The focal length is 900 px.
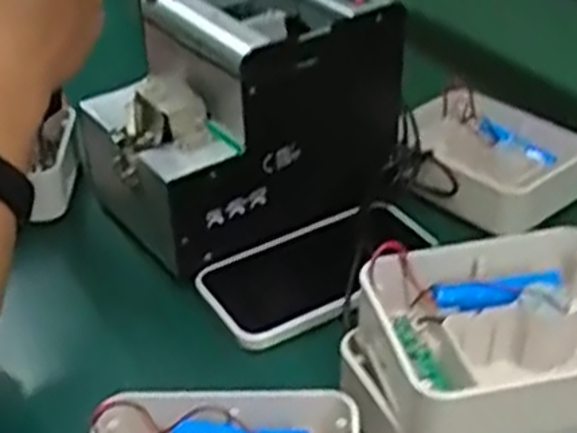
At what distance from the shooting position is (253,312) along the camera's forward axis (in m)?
0.601

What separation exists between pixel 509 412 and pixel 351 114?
0.238 metres

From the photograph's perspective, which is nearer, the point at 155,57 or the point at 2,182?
the point at 2,182

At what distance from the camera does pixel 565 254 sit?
0.472 m

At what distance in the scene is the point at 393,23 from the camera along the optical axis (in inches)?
22.42

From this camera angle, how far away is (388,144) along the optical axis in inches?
23.68

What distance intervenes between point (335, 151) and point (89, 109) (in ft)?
0.535

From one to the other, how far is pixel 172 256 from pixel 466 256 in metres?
0.186

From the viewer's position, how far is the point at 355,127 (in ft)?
1.899

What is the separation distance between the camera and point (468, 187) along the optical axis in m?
0.626

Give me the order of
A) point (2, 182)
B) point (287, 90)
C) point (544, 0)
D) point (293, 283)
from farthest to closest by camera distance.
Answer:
1. point (544, 0)
2. point (293, 283)
3. point (287, 90)
4. point (2, 182)

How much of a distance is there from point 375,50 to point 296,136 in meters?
0.073

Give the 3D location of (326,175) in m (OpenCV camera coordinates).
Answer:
(0.024, -0.027, 0.587)

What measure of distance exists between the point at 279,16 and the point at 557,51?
0.796 m

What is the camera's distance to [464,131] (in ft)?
2.236

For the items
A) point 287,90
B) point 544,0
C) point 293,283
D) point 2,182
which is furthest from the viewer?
point 544,0

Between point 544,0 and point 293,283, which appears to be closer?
point 293,283

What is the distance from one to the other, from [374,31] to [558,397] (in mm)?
261

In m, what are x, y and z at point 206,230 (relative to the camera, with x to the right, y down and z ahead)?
(-0.051, 0.009, 0.558)

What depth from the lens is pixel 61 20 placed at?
1.690 feet

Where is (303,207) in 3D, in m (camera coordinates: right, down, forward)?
(0.010, -0.006, 0.591)

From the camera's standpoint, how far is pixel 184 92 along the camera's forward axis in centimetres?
57.2

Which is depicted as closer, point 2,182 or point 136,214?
point 2,182
